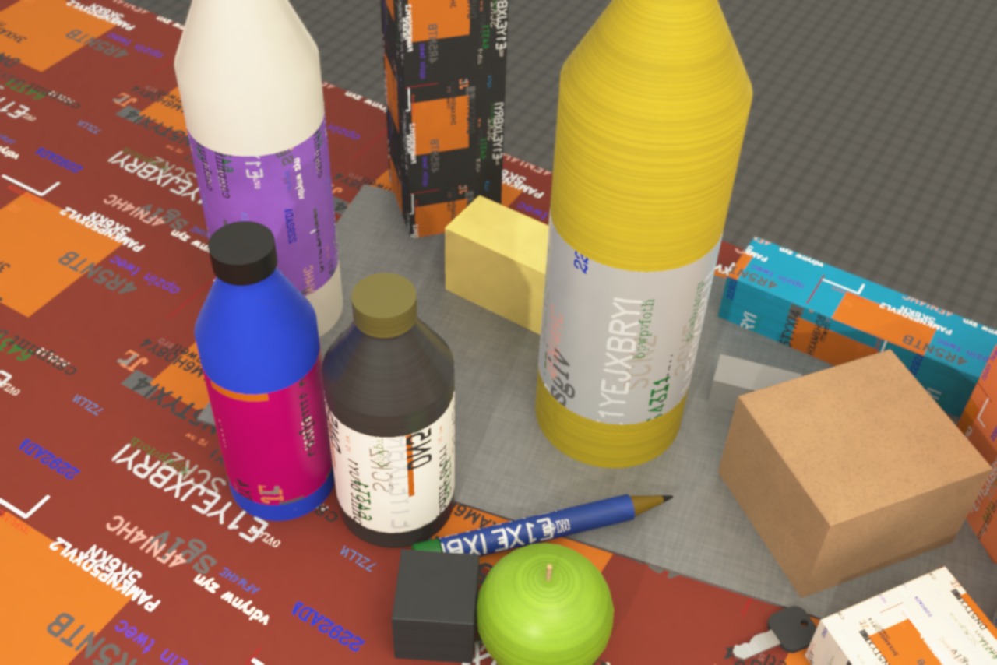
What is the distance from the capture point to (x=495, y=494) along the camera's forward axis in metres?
0.66

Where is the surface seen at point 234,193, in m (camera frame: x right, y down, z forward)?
(-0.145, -0.076, 0.641)

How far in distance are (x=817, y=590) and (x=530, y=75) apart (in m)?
1.92

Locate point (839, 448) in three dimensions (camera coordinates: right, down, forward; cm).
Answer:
(17.5, 5.9, 59.9)

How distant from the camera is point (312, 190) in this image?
65.9cm

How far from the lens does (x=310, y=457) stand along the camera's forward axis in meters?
0.61

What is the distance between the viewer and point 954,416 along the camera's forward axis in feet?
2.32

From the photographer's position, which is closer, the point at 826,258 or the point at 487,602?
the point at 487,602

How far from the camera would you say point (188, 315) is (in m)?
0.75

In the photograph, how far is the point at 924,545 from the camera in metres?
0.63

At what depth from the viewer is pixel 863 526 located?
0.58 metres

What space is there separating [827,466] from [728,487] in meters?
0.08

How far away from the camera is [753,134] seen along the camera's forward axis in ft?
7.52

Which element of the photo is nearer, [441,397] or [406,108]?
[441,397]

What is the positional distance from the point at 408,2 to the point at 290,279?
175 mm

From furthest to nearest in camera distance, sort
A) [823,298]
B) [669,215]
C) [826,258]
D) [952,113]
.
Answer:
[952,113] → [826,258] → [823,298] → [669,215]

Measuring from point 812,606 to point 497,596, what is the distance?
0.18 meters
